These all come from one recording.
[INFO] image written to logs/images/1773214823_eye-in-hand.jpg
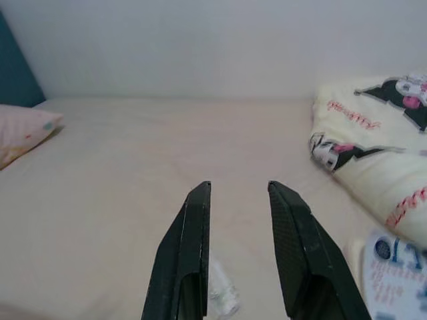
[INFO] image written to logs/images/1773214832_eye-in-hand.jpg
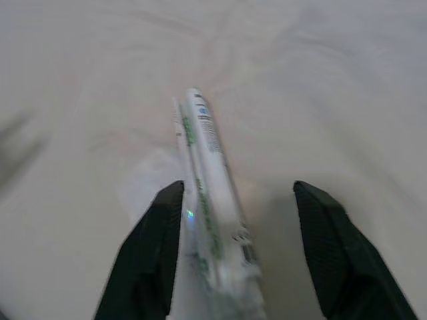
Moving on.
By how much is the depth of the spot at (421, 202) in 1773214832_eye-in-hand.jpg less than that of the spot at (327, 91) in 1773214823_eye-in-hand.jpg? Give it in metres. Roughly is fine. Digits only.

0.72

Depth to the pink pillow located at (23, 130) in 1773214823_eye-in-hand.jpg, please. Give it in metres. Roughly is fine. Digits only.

0.92

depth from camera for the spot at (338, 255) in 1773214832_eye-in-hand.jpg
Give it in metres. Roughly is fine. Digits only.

0.07

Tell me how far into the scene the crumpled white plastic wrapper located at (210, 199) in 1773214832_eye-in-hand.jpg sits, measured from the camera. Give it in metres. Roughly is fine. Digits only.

0.15

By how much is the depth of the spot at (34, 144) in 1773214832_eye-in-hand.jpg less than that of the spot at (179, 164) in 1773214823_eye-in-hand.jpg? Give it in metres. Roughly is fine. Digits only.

0.55

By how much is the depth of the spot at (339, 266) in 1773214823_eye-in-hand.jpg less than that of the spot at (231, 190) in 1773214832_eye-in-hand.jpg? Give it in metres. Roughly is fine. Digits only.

0.08

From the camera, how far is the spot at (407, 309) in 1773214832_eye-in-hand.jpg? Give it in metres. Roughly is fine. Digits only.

0.06

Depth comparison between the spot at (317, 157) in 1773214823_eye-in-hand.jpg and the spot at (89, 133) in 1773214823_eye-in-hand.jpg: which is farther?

spot at (89, 133) in 1773214823_eye-in-hand.jpg

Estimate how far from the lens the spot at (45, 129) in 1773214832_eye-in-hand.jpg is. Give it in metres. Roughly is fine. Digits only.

0.23

